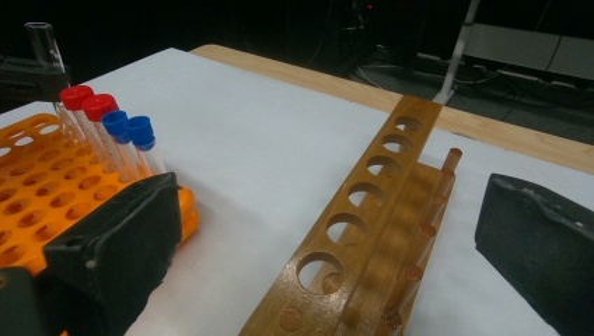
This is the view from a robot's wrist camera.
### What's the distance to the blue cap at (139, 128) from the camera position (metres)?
0.191 m, roughly.

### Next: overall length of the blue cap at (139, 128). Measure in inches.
around 0.9 in

